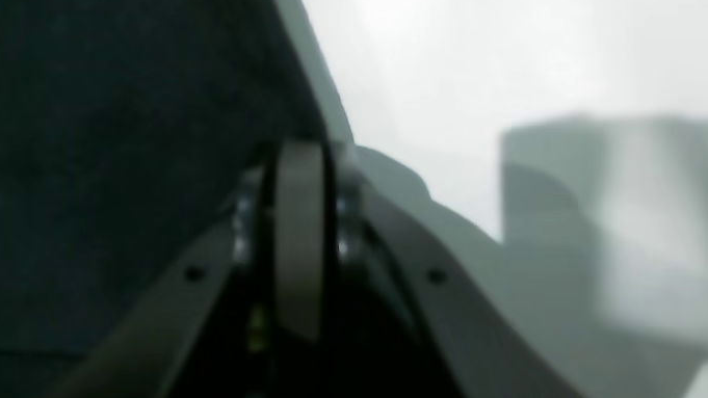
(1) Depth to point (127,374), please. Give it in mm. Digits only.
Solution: 64
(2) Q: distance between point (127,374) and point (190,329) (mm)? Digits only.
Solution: 10
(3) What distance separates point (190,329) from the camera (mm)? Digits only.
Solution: 72
